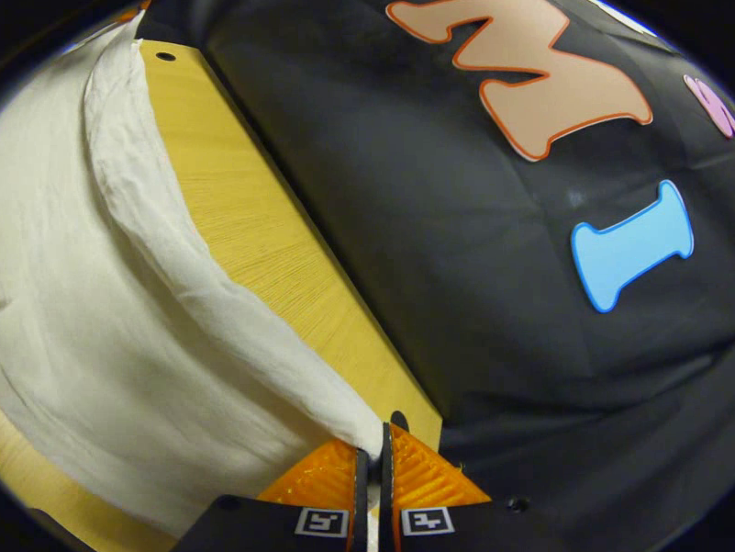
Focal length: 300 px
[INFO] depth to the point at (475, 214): 389mm
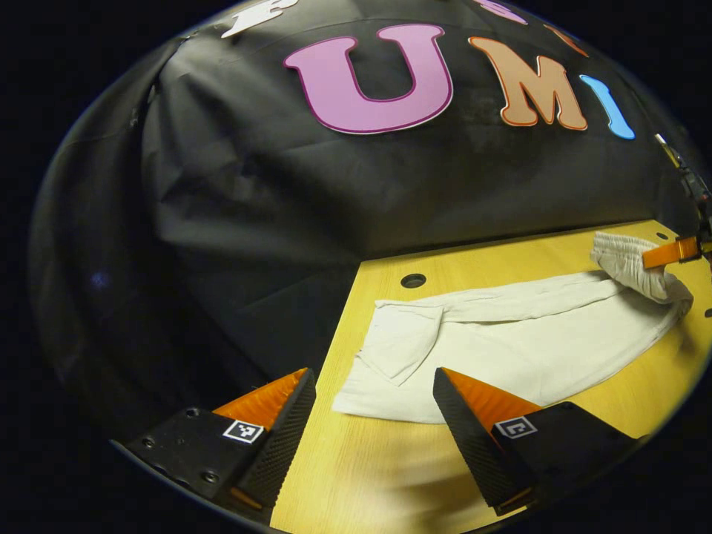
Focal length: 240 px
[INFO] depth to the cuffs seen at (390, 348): 319mm
